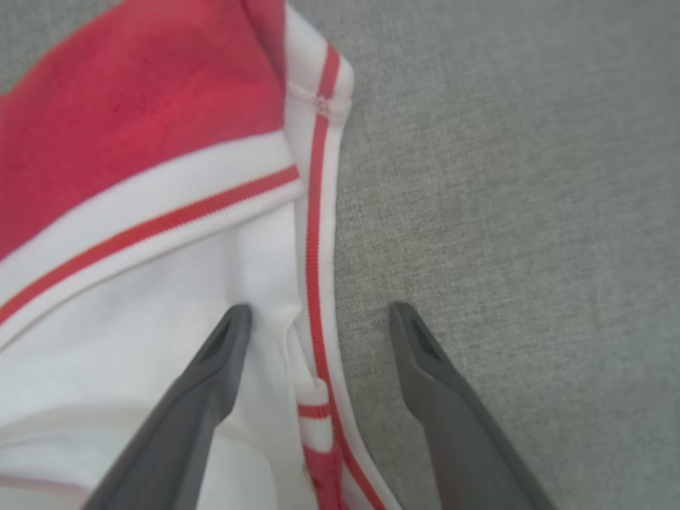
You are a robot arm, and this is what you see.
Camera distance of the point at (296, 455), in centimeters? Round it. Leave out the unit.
10
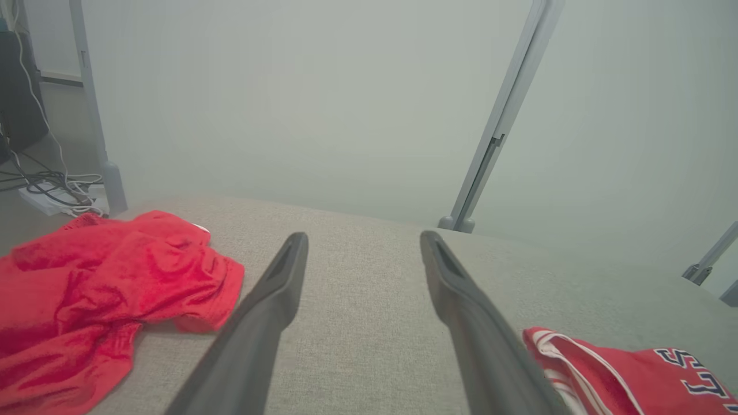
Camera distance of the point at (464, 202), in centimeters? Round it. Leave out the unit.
86
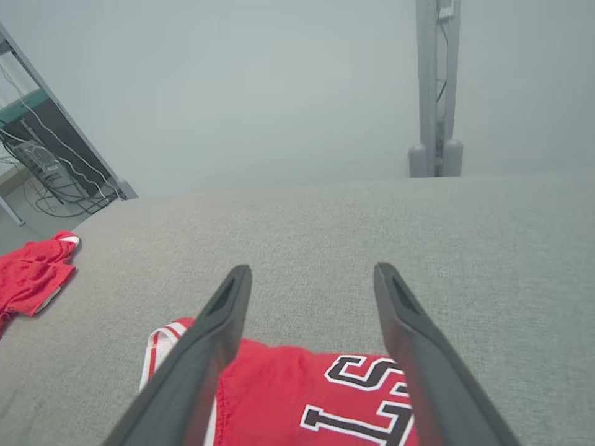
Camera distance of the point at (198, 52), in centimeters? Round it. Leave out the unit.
71
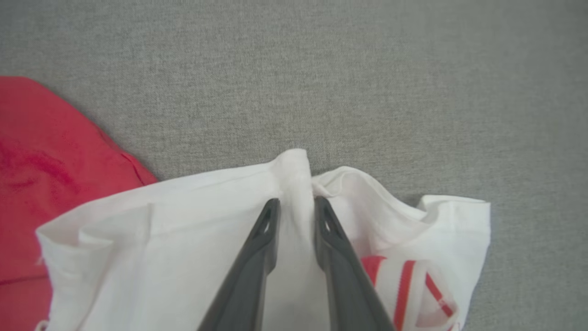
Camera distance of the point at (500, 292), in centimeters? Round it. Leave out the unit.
13
